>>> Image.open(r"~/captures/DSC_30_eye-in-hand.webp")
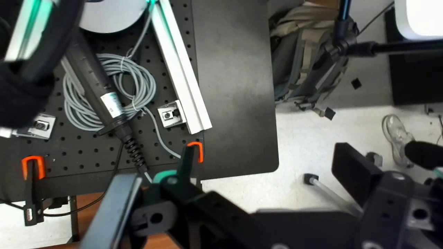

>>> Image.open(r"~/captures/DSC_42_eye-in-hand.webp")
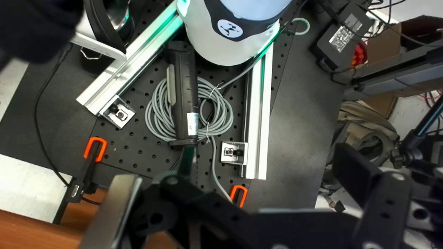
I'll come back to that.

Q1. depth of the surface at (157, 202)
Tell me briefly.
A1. Close to 10.9 centimetres.

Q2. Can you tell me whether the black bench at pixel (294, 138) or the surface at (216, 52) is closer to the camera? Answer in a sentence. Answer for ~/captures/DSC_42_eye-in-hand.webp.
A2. The closer one is the surface at (216, 52).

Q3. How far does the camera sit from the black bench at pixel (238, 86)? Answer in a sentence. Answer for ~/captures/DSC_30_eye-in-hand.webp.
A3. The depth is 50.6 centimetres.

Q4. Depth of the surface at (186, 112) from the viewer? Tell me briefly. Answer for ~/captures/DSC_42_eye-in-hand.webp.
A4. 42.5 centimetres.

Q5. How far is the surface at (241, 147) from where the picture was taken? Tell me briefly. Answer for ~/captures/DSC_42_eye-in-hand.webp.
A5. Depth: 46.6 centimetres.

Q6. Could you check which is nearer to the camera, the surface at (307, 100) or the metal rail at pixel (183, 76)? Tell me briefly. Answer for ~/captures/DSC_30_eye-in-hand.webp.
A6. The metal rail at pixel (183, 76).

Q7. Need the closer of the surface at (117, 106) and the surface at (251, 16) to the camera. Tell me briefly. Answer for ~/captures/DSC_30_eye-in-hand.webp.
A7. Closer: the surface at (117, 106)

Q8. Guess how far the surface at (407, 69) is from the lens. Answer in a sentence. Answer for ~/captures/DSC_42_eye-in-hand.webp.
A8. Its depth is about 46.6 centimetres.

